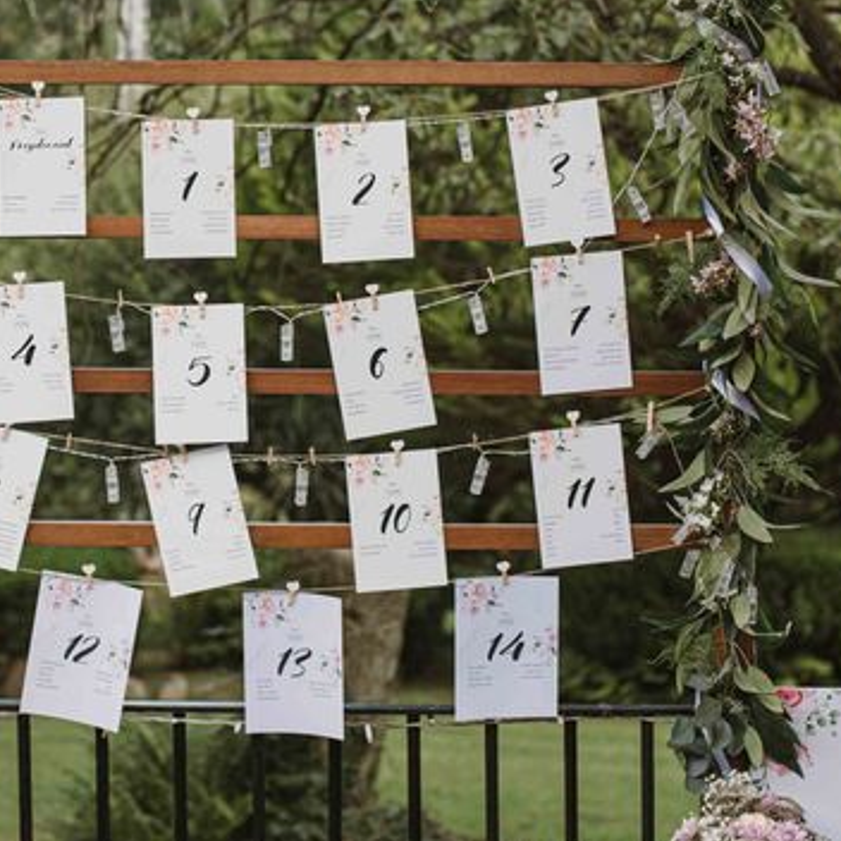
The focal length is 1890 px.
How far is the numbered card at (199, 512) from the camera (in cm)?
354.9
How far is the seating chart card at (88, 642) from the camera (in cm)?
355.1
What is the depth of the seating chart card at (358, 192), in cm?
358.8
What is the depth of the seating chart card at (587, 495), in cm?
356.1
